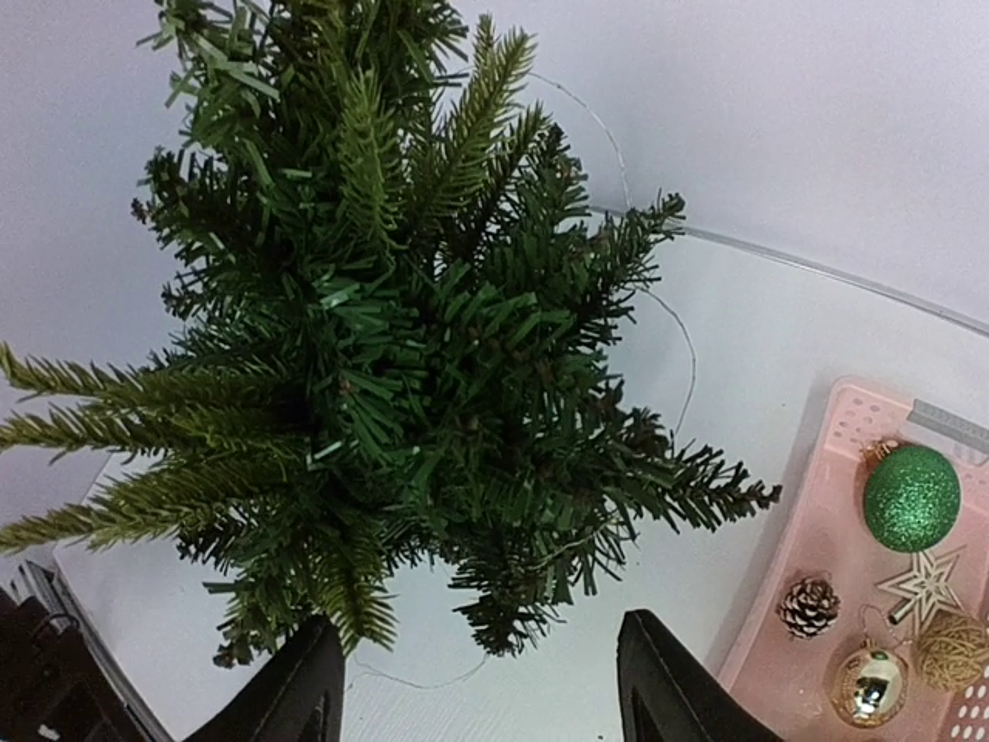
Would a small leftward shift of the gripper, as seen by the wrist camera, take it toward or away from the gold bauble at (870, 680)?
away from
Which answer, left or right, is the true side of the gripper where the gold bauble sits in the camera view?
right
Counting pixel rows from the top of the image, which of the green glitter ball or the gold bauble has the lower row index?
the green glitter ball
